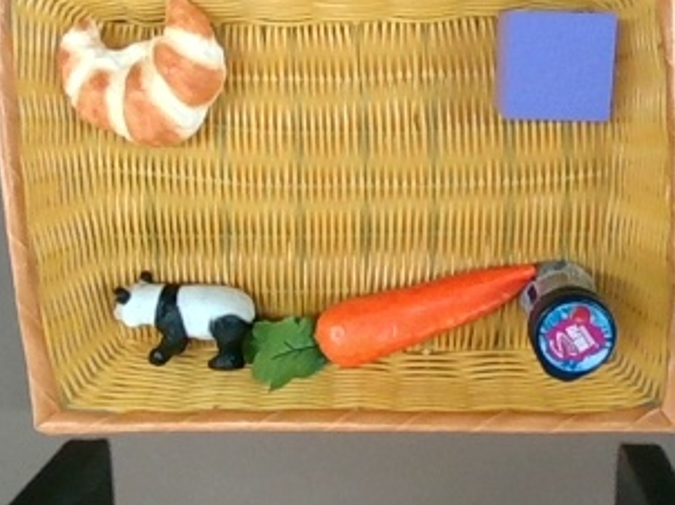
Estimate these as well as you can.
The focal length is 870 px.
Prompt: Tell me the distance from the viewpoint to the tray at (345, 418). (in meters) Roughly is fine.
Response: About 0.53 m from the camera.

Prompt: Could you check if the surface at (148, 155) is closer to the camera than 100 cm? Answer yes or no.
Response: yes

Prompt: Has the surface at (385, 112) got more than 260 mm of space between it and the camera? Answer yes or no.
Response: yes

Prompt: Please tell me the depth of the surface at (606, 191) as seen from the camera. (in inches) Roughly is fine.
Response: About 21 in.

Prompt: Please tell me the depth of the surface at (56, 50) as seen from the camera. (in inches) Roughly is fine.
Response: Depth: 21 in.

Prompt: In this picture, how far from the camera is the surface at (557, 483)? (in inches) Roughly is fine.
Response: Close to 23 in.

